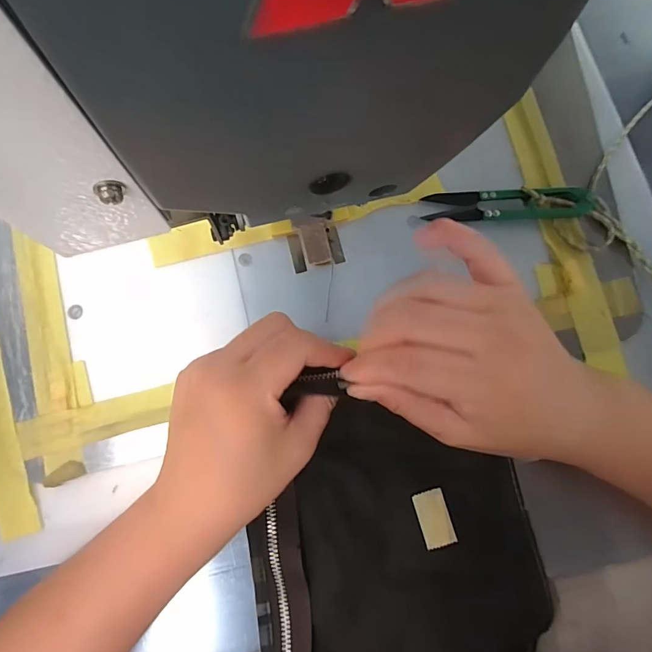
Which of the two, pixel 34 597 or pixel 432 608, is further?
pixel 432 608

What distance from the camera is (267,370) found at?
18.3 centimetres

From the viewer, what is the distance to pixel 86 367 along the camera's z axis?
259 mm

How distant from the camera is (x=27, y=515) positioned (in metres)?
0.237

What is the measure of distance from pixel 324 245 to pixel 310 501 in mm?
162

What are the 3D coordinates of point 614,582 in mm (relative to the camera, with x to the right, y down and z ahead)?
(174, 156, 256)

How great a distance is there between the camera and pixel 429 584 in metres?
0.239

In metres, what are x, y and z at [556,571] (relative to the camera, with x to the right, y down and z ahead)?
(0.140, 0.152, 0.258)

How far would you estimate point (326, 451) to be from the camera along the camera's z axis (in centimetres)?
25.5

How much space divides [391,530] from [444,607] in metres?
0.049

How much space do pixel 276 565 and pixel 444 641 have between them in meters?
0.102

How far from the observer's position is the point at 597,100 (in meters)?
0.310

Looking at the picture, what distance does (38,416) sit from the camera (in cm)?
24.7

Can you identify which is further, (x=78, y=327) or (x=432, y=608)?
(x=78, y=327)

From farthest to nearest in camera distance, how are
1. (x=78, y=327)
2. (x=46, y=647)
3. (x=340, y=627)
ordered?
1. (x=78, y=327)
2. (x=340, y=627)
3. (x=46, y=647)

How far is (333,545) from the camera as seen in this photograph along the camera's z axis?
0.244 meters

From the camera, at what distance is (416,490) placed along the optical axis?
252mm

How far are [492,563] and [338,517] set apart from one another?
9.1 centimetres

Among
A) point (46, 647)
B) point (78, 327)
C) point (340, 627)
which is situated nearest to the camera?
point (46, 647)

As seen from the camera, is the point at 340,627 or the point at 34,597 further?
the point at 340,627

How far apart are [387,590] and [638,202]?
30.1cm

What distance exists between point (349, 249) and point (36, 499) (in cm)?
25.1

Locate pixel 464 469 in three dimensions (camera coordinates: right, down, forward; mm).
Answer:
(82, 87, 251)
